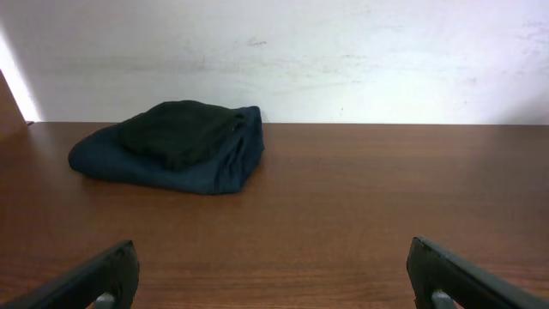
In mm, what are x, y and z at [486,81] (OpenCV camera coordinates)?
(441, -153, 573)

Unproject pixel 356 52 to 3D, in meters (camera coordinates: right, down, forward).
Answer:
(0.163, -0.203, 0.553)

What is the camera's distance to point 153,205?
0.38m

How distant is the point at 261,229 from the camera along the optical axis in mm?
340

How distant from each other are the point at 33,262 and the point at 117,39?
432 mm

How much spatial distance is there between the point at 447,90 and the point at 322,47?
0.932ft

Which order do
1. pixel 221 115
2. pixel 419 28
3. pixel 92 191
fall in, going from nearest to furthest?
pixel 92 191 < pixel 221 115 < pixel 419 28

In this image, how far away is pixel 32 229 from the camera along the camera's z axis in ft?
1.11

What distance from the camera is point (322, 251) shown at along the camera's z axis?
311 millimetres

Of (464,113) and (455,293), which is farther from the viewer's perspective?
(464,113)

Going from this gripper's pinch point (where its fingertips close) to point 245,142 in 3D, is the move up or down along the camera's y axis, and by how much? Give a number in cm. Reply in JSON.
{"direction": "up", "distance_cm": 5.6}

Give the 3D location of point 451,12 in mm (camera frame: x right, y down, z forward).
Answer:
(331, -267, 516)

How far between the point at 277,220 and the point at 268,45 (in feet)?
1.18

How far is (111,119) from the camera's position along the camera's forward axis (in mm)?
632

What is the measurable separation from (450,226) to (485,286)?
1.099 feet

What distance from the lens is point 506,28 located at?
52.6 cm

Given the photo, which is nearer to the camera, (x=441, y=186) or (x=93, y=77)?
(x=441, y=186)

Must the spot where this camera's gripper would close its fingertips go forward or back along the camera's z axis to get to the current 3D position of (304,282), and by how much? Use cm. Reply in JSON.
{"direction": "forward", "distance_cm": 17.9}

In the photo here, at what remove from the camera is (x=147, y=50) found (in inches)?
22.00

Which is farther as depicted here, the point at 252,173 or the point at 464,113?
the point at 464,113

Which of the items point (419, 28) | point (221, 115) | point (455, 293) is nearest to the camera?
point (455, 293)

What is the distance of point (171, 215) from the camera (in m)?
0.36

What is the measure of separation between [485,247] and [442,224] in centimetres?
4.8

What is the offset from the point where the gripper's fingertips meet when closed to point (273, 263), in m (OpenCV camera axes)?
(-0.001, 0.082, 0.200)

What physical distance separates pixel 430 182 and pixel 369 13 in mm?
328

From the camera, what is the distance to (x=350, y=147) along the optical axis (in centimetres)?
52.4

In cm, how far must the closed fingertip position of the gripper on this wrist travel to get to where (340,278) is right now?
21.6
